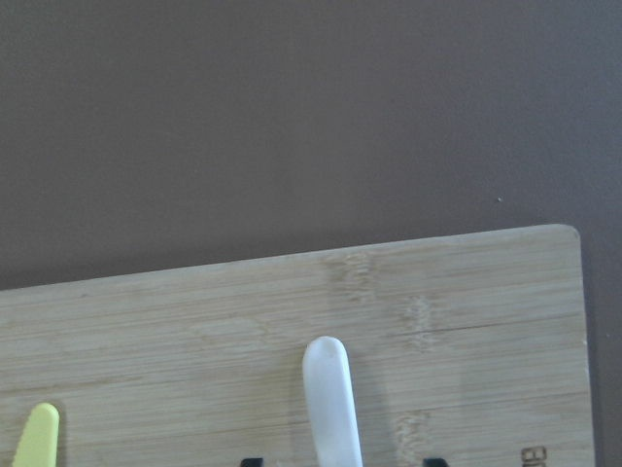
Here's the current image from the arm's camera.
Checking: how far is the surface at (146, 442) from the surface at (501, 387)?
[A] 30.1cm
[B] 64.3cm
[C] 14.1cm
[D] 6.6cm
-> [C]
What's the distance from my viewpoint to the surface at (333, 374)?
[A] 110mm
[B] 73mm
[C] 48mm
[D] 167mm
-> [D]
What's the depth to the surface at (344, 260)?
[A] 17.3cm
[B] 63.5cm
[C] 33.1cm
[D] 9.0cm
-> [A]
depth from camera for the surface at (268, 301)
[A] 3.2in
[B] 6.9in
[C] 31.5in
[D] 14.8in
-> [B]
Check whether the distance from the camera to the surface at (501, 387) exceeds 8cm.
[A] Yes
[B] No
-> [A]
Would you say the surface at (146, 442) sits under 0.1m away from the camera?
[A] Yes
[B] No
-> [B]
